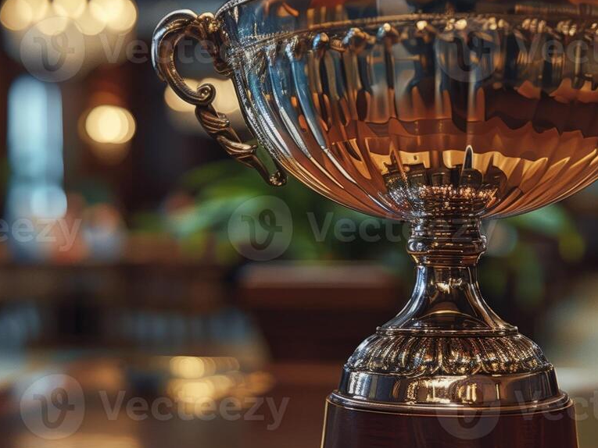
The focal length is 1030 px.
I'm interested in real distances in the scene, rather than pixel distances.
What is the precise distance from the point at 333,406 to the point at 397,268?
2.78 metres

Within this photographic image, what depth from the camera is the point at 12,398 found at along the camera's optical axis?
1.10 meters

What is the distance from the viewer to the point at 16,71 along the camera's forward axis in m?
11.5

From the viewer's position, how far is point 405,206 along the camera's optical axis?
1.75ft

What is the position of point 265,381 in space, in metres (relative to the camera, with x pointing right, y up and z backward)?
(-0.04, -0.20, -1.27)

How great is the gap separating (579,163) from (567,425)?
13cm

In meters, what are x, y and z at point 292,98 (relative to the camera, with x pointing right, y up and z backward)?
(0.00, 0.06, -0.50)

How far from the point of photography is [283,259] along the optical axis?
3576mm

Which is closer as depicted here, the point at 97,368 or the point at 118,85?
the point at 97,368

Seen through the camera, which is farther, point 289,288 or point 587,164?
point 289,288

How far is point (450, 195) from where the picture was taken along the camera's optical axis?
1.69 feet

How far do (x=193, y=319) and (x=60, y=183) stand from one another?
6.11 meters

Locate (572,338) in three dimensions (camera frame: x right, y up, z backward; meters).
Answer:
(1.90, -0.80, -7.31)

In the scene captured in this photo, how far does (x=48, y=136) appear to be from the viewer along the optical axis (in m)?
12.5

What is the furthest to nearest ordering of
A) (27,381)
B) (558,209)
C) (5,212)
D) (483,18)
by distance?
(5,212) → (558,209) → (27,381) → (483,18)

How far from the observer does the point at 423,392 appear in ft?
1.62

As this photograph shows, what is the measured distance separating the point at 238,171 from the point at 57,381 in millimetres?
2765

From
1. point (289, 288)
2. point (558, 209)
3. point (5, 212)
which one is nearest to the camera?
point (289, 288)

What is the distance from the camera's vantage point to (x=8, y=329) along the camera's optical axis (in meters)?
8.73

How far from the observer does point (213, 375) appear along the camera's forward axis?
131cm

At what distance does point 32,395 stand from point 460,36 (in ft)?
2.55

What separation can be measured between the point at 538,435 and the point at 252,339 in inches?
287

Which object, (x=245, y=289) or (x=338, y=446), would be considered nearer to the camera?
(x=338, y=446)
